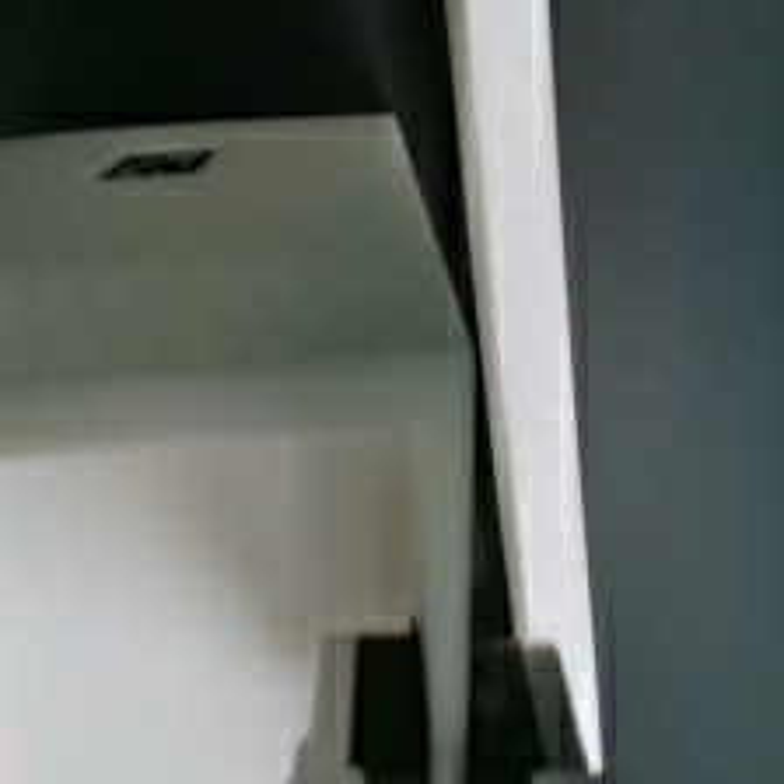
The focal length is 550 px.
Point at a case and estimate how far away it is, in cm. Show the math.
Location: (519, 351)
Edges: (489, 387), (573, 381)
Size in the image = sqrt((573 - 489)**2 + (387 - 381)**2) = 84 px
Actual size ~ 2.5 cm
Distance from the camera = focal length * actual size / size in the image = 550 * 2.5 / 84 = 16.4 cm
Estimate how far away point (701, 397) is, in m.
0.20
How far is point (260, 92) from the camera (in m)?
0.17
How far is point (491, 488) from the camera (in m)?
0.20
